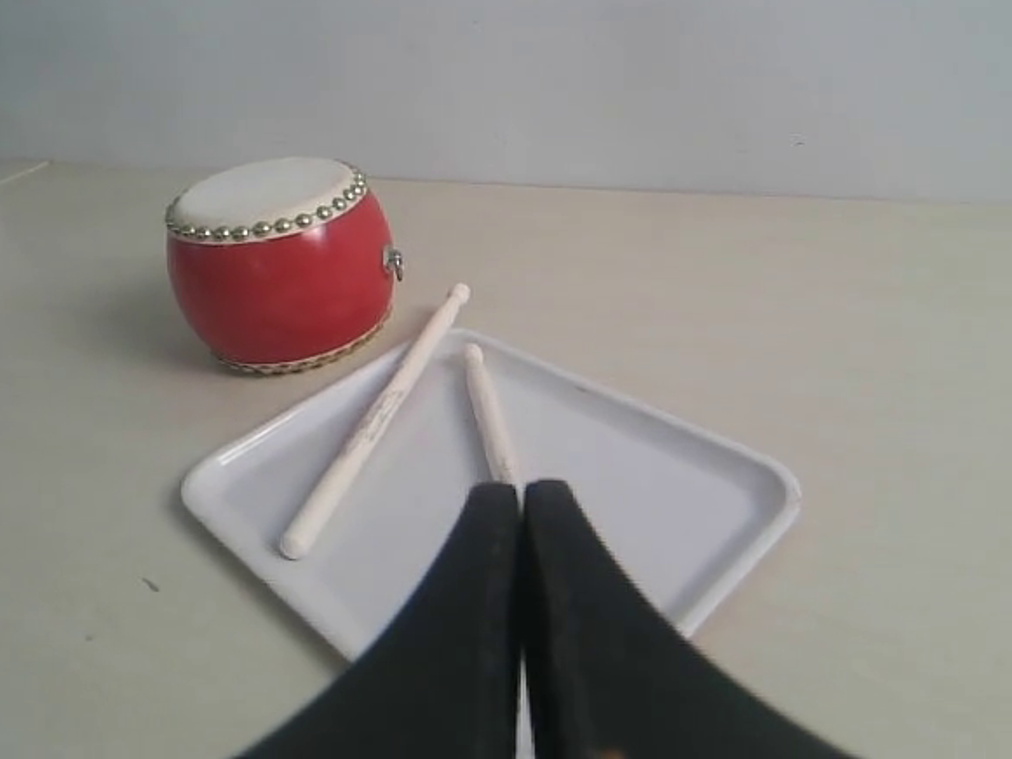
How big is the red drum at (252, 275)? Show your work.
Real span ~ 13.3 cm
Opposite edges: (180, 304), (386, 222)
Apparent span = sqrt((386 - 180)**2 + (304 - 222)**2) = 222 px
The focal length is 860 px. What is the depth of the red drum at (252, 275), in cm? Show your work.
Distance from the camera = focal length * real span / apparent span = 860 * 13.3 / 222 = 51.5 cm
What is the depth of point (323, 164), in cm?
55.7
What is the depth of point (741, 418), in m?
0.44
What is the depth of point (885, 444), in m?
0.41
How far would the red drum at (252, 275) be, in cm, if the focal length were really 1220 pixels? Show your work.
Distance from the camera = focal length * real span / apparent span = 1220 * 13.3 / 222 = 73.1 cm
